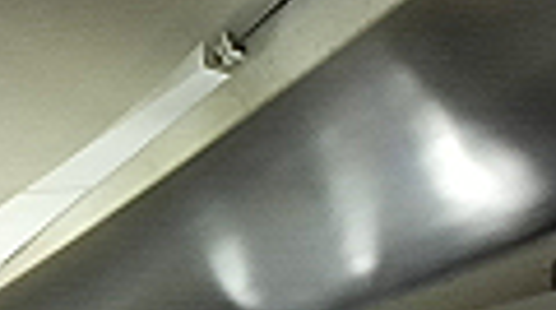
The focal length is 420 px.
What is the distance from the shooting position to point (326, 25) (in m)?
0.757

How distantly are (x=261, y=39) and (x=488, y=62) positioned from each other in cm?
67.2

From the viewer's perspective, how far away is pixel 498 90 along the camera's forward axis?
213 millimetres

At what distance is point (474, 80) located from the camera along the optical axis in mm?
215

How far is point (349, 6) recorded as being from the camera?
28.49 inches

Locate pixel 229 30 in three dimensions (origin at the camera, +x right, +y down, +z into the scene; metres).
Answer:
(-0.090, -0.234, 0.779)

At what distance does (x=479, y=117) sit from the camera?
22.1 cm

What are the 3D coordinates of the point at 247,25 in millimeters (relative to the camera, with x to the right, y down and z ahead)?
(-57, -249, 798)

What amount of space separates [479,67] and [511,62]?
0.60 inches

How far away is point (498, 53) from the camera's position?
20.7 cm

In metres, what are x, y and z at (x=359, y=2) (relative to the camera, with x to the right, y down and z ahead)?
(0.140, -0.264, 0.711)

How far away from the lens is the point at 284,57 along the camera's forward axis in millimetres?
817

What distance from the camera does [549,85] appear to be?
0.676ft

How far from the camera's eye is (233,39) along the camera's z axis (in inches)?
32.52
